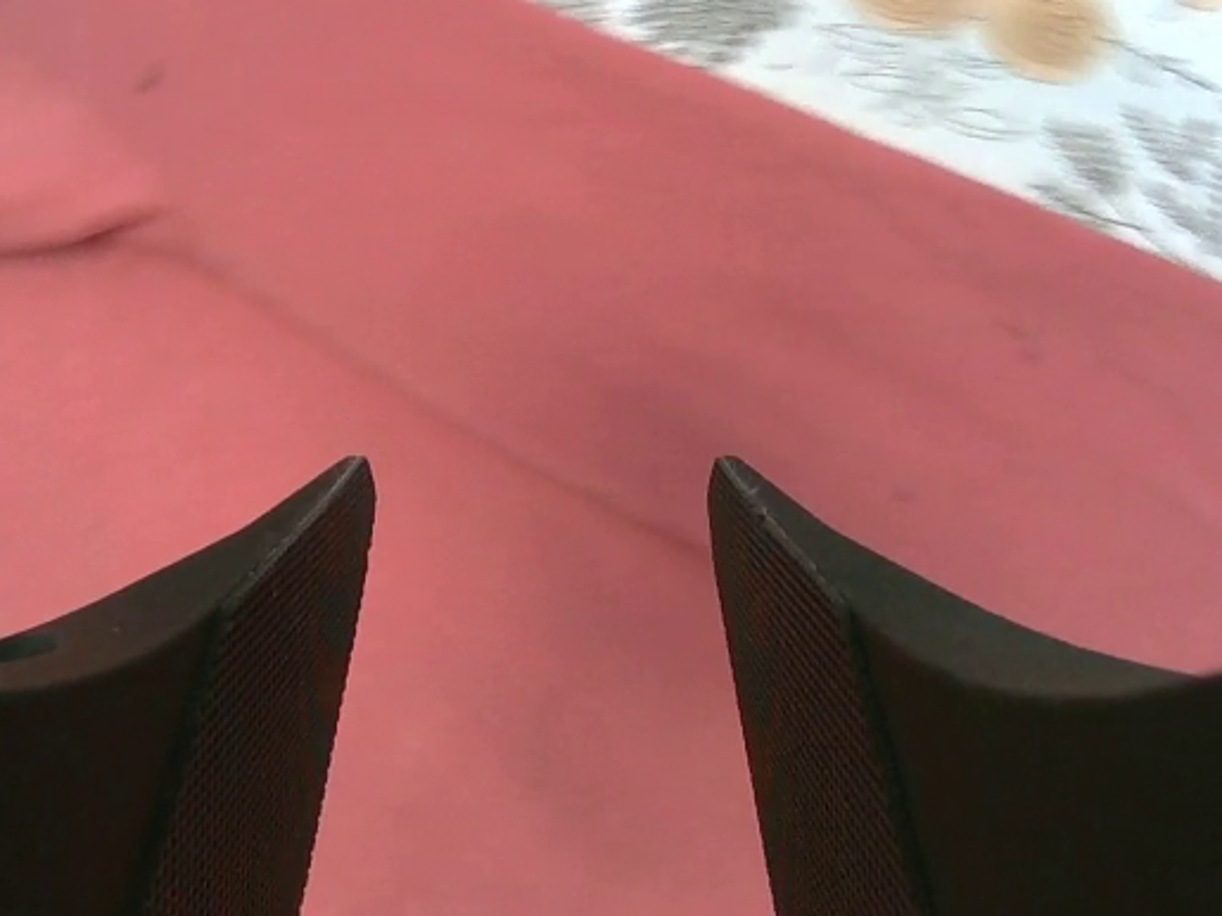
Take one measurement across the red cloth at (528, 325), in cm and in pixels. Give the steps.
True size ~ 25.9 cm
Edge pixels: (323, 827), (641, 52)
Apparent size = sqrt((641 - 323)**2 + (827 - 52)**2) = 838 px
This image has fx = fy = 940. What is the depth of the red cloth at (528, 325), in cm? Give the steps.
Distance from the camera = focal length * true size / apparent size = 940 * 25.9 / 838 = 29.1 cm
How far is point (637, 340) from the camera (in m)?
0.279
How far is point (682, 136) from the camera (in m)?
0.281
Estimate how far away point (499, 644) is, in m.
0.278
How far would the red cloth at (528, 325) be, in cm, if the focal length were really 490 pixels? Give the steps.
Distance from the camera = focal length * true size / apparent size = 490 * 25.9 / 838 = 15.1 cm
